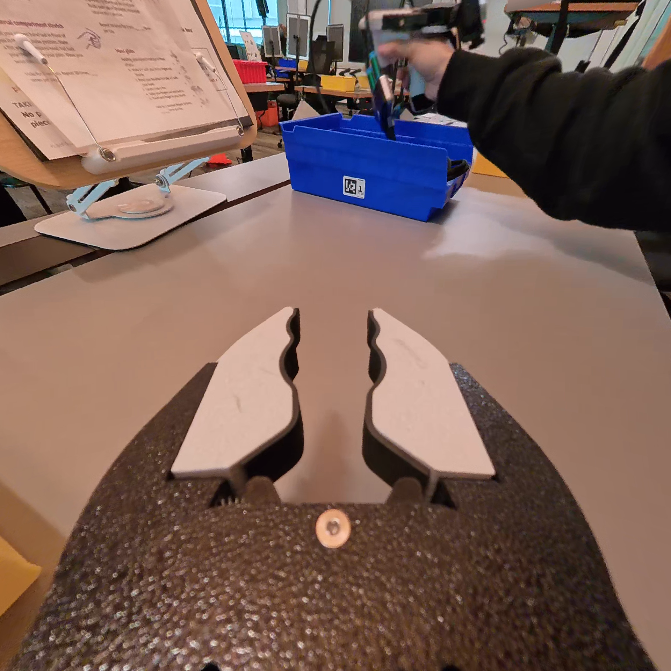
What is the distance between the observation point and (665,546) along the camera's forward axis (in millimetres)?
150

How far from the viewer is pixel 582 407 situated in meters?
0.211

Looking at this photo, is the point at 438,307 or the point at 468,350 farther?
the point at 438,307

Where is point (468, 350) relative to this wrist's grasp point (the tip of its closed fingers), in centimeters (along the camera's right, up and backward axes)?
(11.9, -2.4, -10.7)

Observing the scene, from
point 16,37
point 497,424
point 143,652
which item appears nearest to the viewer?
point 143,652

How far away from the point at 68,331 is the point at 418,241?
40.8 centimetres

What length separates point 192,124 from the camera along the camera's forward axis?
34.3cm

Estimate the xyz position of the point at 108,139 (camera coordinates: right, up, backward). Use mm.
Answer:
(-214, 185, -266)

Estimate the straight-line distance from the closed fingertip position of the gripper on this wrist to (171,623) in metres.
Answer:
0.118

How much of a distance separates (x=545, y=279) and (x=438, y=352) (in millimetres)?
341

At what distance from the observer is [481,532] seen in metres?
0.049

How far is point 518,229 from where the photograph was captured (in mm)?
450

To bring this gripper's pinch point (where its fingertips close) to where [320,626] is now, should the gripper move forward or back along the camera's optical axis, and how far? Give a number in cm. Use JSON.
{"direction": "back", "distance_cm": 10.4}

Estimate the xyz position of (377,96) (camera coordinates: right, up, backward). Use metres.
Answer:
(0.068, 0.381, -0.450)

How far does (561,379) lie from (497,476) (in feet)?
0.743

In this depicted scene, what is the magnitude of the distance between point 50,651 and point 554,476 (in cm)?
9.1

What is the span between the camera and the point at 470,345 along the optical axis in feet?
0.836

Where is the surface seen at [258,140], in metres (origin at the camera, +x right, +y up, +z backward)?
(-1.137, 2.888, -4.172)

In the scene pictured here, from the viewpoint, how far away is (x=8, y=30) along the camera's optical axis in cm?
22.7

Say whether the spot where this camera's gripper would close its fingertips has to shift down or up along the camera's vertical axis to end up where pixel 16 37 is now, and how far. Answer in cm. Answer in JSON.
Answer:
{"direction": "up", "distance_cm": 23.0}

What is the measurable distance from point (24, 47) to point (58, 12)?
0.193 feet

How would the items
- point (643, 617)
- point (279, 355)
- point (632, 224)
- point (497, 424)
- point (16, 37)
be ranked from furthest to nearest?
point (632, 224) > point (16, 37) > point (643, 617) > point (279, 355) > point (497, 424)

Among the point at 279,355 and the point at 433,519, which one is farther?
the point at 279,355

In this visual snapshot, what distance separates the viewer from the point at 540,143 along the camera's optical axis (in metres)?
0.340

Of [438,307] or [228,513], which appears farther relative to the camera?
[438,307]

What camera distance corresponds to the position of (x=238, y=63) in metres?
1.716

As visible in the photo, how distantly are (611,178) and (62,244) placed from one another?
25.62 inches
